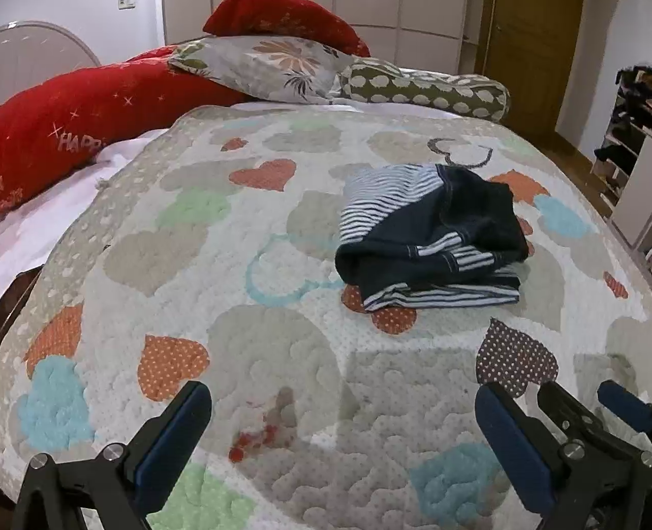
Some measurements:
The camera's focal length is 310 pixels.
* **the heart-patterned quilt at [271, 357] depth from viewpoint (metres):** 0.210
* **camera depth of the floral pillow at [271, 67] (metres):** 0.625
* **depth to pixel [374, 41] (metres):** 1.703
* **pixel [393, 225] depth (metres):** 0.250
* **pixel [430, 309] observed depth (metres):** 0.240
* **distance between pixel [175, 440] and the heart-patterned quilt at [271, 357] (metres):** 0.134
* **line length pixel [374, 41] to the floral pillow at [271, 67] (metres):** 1.565
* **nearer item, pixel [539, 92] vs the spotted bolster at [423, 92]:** spotted bolster at [423, 92]
